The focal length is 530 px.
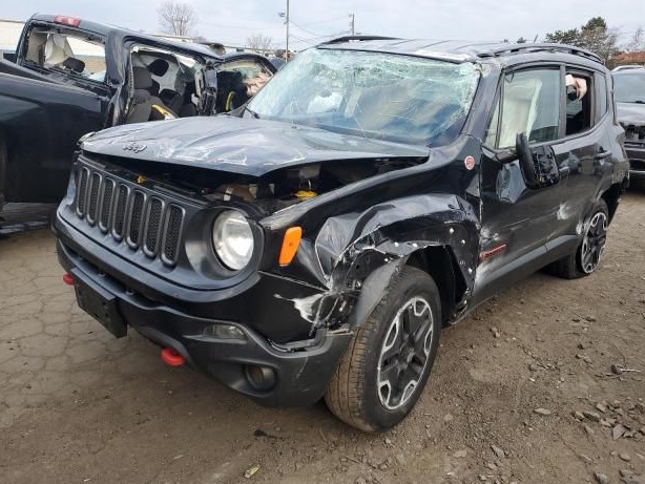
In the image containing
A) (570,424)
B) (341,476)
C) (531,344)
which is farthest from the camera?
(531,344)

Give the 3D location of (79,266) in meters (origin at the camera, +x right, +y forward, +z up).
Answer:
(-1.17, 2.55, -0.12)

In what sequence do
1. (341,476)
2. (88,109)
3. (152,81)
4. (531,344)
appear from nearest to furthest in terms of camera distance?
(341,476)
(531,344)
(88,109)
(152,81)

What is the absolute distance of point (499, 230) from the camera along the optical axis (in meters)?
3.07

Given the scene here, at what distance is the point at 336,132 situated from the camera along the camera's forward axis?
9.51ft

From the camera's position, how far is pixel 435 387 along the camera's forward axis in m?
3.02

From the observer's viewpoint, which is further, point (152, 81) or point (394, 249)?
point (152, 81)

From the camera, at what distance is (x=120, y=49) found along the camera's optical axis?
5100mm

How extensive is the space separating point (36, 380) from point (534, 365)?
2.94 meters

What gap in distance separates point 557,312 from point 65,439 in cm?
347

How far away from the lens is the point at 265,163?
1.94 meters

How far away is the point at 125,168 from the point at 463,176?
1.66 meters

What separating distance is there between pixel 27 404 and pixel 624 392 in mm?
3288

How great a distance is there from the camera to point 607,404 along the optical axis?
116 inches

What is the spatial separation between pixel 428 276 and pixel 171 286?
3.94ft

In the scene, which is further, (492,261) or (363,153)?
(492,261)

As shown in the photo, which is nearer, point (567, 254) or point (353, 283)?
point (353, 283)

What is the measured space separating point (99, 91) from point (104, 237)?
3.10 meters

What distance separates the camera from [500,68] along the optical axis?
2991 millimetres

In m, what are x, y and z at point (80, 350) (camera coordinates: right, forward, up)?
(-1.48, 3.23, -0.66)

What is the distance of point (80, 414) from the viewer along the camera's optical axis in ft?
8.70

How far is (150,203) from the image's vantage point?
2.28m

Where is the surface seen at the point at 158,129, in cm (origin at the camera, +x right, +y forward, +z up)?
(-81, 260, 55)
